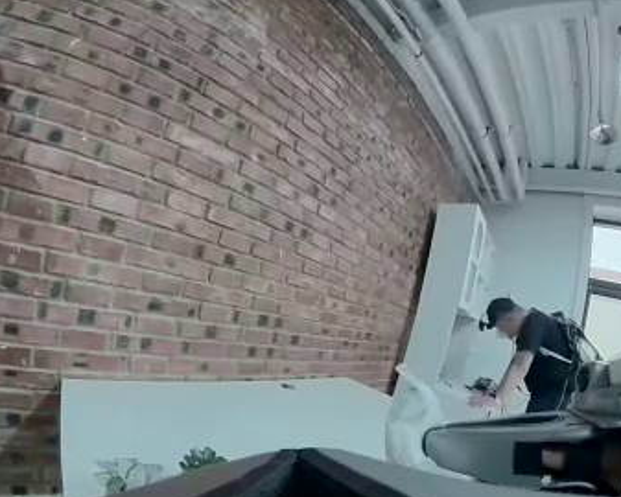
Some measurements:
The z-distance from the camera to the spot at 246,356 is 90.9 centimetres.
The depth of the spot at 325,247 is 118.0 centimetres.
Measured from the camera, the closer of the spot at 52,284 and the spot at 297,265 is the spot at 52,284.
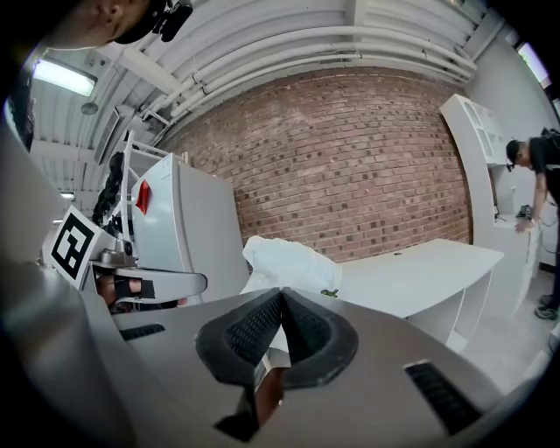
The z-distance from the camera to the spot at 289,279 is 11.9 centimetres.
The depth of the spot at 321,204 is 93.3 centimetres.
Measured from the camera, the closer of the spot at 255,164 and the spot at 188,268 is the spot at 188,268.
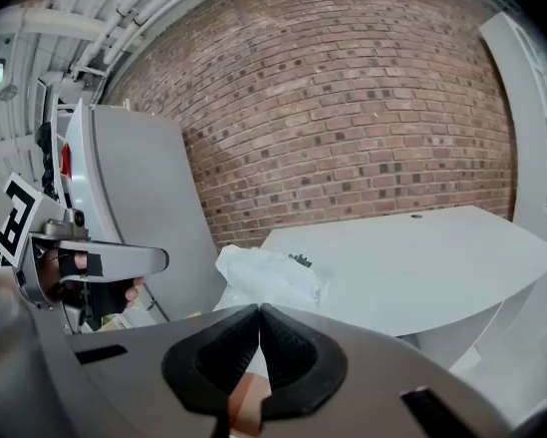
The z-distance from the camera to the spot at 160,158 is 59.7 centimetres.
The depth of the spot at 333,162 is 68.4 centimetres.
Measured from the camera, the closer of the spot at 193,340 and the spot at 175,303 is the spot at 193,340.
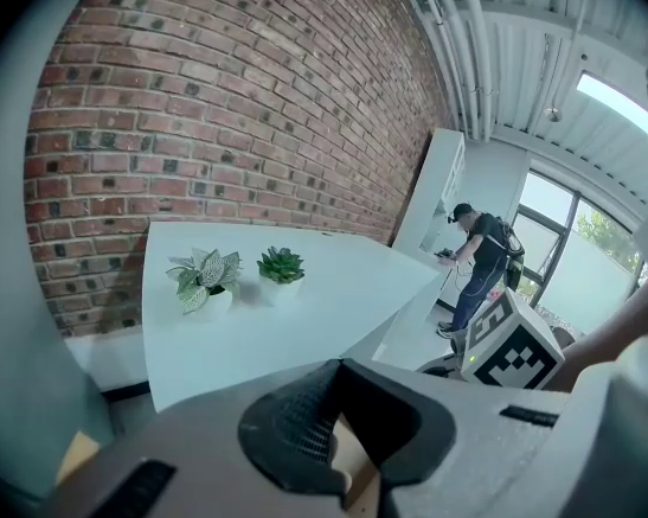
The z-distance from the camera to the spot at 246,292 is 28.5 centimetres.
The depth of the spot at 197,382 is 12.7 centimetres.
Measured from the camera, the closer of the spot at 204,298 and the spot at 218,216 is the spot at 204,298.
